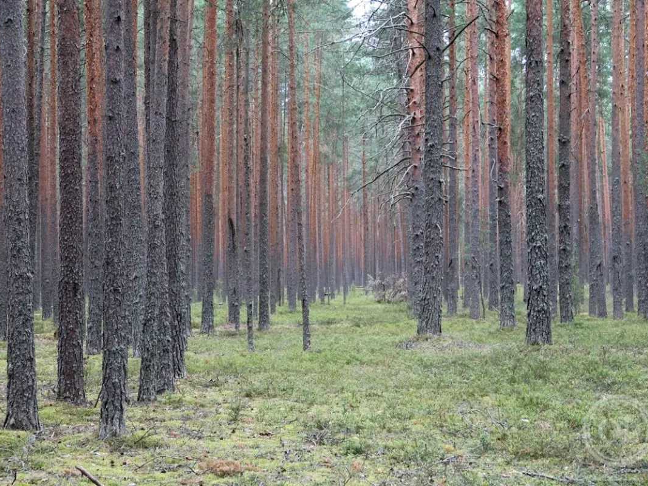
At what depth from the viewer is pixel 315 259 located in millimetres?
34132

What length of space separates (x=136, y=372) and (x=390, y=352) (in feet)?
17.4

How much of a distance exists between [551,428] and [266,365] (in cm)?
672

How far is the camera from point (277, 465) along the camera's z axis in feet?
19.2

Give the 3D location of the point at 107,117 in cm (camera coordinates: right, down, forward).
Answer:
(-232, -135, 689)

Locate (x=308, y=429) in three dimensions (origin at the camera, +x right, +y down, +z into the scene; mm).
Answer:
(-181, 2149, 7354)

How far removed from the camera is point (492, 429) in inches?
277

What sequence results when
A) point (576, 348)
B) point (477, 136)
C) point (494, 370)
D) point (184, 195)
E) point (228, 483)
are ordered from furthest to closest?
point (477, 136), point (184, 195), point (576, 348), point (494, 370), point (228, 483)

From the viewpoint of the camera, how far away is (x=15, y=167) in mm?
6841

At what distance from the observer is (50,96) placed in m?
21.6

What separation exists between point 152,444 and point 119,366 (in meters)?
0.90

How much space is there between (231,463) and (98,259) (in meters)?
10.3

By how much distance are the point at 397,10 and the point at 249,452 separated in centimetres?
1950

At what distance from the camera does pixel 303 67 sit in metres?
33.8

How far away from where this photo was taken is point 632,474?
5.19 meters

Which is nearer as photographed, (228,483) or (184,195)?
(228,483)

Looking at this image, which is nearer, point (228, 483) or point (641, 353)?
point (228, 483)

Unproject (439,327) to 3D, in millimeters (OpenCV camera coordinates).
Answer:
(2779, 2040, 15353)

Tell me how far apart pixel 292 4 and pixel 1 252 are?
10.4 metres

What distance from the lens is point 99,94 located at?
15.8 m

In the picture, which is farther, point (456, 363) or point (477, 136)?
point (477, 136)

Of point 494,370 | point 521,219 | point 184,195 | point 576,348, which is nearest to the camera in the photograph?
point 494,370

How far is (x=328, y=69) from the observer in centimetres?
3697
